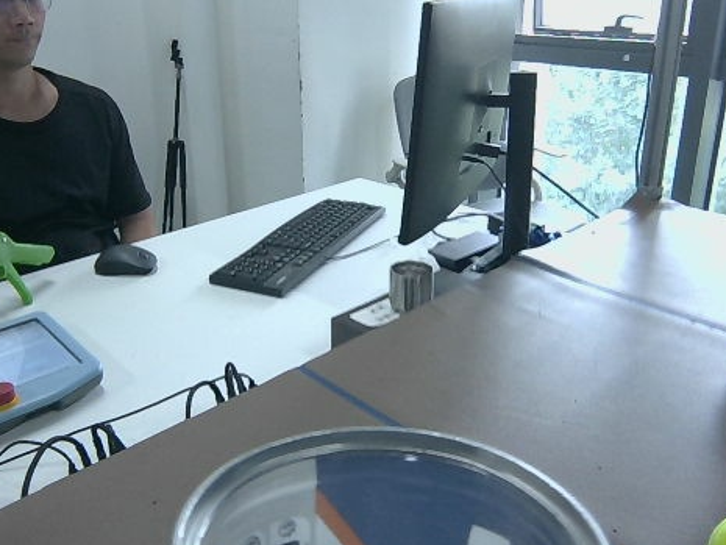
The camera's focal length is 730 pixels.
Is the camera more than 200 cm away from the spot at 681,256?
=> Nope
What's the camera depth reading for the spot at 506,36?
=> Somewhere near 116.3 cm.
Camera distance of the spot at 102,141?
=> Somewhere near 133.6 cm.
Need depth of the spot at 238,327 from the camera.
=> Roughly 103.7 cm.
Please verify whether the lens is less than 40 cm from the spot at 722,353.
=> Nope
